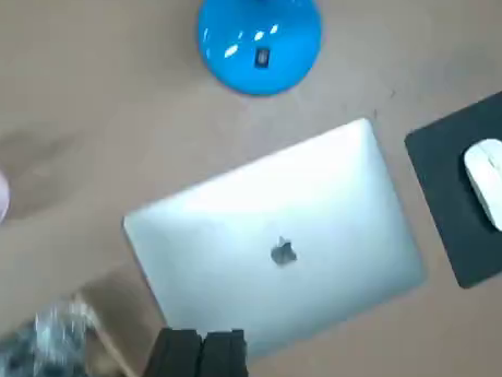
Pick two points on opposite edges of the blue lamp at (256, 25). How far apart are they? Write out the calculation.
Physical size ≈ 13.9 cm
Endpoints: (199, 51), (312, 1)
Size in the image = √((312 − 199)² + (51 − 1)²) = 124 px
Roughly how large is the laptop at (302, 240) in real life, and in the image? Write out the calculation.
Physical size ≈ 30.7 cm
Endpoints: (157, 300), (398, 201)
Size in the image = √((398 − 157)² + (300 − 201)²) = 261 px
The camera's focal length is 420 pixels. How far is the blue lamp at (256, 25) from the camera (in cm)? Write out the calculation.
Distance from the camera = focal length × physical size ÷ size in the image = 420 × 13.9 ÷ 124 = 47.1 cm
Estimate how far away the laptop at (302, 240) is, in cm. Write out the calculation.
Distance from the camera = focal length × physical size ÷ size in the image = 420 × 30.7 ÷ 261 = 49.4 cm
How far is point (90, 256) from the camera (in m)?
0.476
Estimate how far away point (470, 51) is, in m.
0.502
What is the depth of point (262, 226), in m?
0.488
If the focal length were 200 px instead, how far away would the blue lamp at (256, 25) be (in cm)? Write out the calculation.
Distance from the camera = focal length × physical size ÷ size in the image = 200 × 13.9 ÷ 124 = 22.4 cm
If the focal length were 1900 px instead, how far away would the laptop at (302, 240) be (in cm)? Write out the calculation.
Distance from the camera = focal length × physical size ÷ size in the image = 1900 × 30.7 ÷ 261 = 223.5 cm
